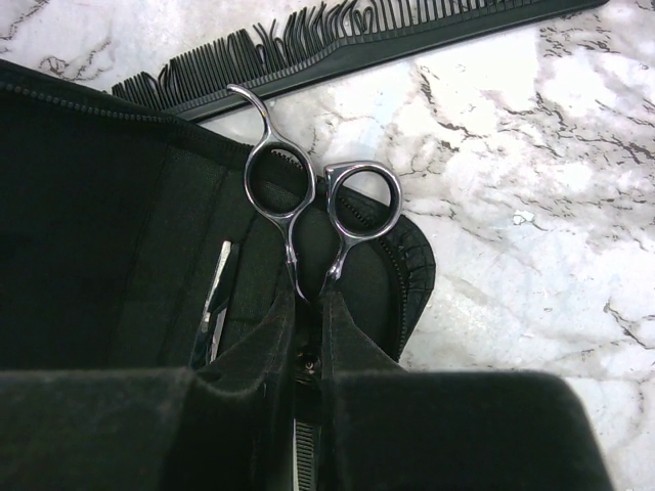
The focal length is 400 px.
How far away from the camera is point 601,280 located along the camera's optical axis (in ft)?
0.49

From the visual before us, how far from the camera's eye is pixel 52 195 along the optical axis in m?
0.14

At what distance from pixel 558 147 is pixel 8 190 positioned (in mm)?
186

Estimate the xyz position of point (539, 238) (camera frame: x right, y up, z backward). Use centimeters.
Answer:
(7.7, 0.3, -14.7)

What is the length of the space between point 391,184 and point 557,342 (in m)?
0.09

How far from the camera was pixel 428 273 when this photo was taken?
148mm

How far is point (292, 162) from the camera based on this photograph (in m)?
0.14

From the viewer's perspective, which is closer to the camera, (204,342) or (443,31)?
(443,31)

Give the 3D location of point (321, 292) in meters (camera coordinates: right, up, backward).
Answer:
(-0.003, -0.016, -0.145)

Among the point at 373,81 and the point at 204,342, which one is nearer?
the point at 373,81

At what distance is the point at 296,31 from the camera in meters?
0.13

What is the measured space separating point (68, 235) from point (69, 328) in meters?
0.04

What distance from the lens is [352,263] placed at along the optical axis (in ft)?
0.48

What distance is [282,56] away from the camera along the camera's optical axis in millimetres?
135

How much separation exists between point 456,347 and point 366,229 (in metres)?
0.06

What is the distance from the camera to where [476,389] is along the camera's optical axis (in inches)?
1.29

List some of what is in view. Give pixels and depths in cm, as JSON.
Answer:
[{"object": "long black comb", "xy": [357, 40], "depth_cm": 13.2}]
